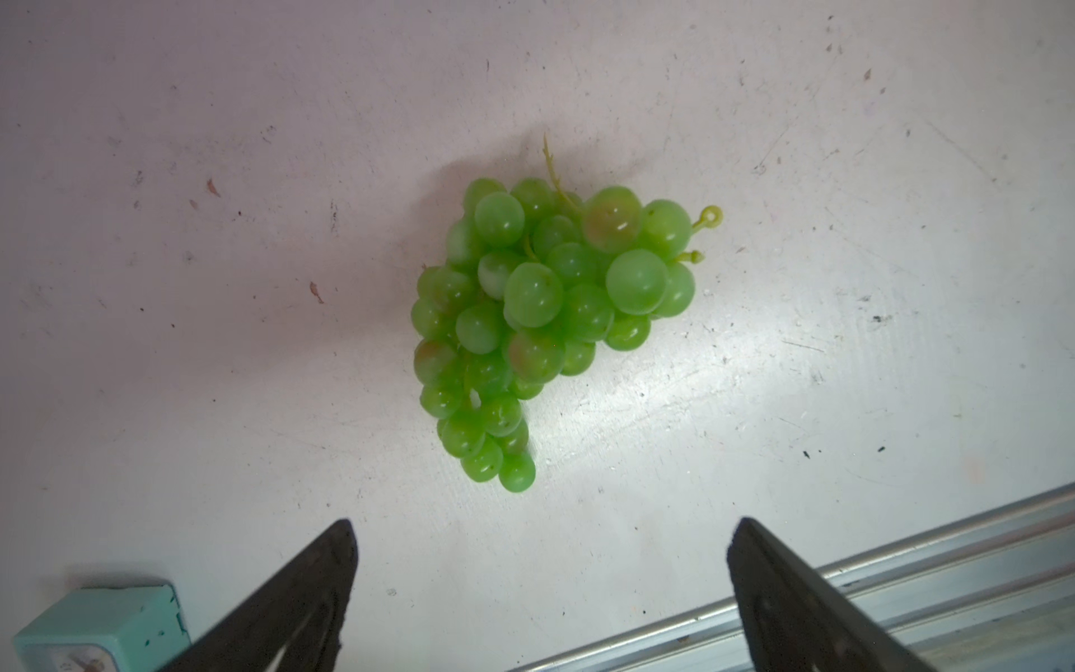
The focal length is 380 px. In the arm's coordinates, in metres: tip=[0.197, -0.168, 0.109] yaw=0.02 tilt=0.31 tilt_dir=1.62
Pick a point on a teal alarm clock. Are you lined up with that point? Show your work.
Teal alarm clock: at (106, 628)
Spot straight below the gripper: (539, 401)
Gap right in the image ≈ -0.224 m
Gap up in the image ≈ -0.108 m
Image right, in the arm's axes = (cos(yaw), sin(yaw)) = (cos(0.02), sin(0.02)) = (1.000, 0.020)
Image up, in the arm's axes = (-sin(yaw), cos(yaw)) = (-0.020, 1.000)
Move = gap right · image right + gap up · image up = -0.224 · (1.000, 0.020) + (-0.108) · (-0.020, 1.000) = (-0.222, -0.112) m
Goal = tip + move = (0.197, -0.168) + (-0.222, -0.112) = (-0.025, -0.280) m
Length of the move = √((-0.222)² + (-0.112)²) = 0.249 m
Lined up (within 0.02 m)? 0.249 ≥ 0.02, so no
